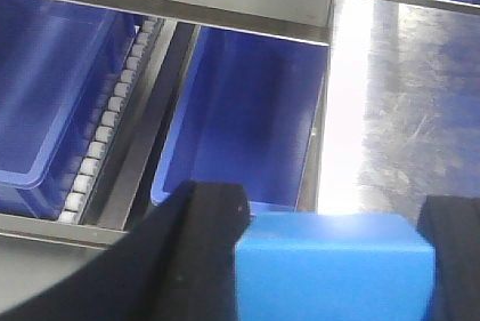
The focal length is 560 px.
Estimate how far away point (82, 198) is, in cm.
102.9
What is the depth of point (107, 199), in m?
1.057
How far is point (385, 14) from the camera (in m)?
0.537
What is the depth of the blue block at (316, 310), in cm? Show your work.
Real span: about 3.1 cm
Opposite edges: (238, 309), (425, 313)
Span in the image = sqrt((425 - 238)^2 + (313 - 309)^2) = 187 px
Depth = focal length * real span / span in the image = 560 * 3.1 / 187 = 9.3 cm
